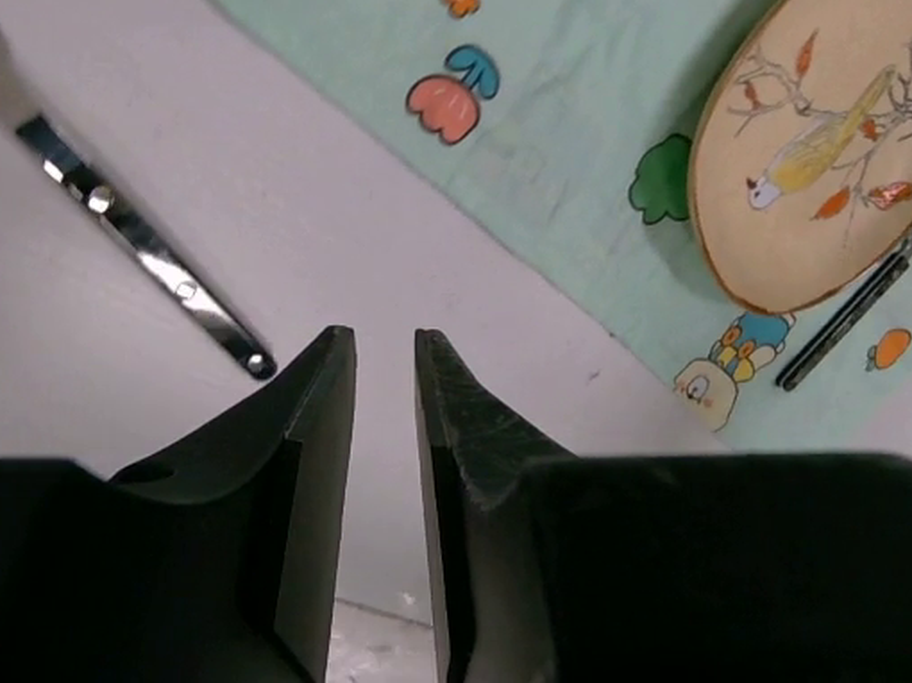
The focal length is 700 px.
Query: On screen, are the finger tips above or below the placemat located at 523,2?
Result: below
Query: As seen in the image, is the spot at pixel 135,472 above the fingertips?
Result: no
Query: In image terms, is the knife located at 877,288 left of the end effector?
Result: no
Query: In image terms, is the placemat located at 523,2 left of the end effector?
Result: no
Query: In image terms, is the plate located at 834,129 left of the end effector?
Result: no
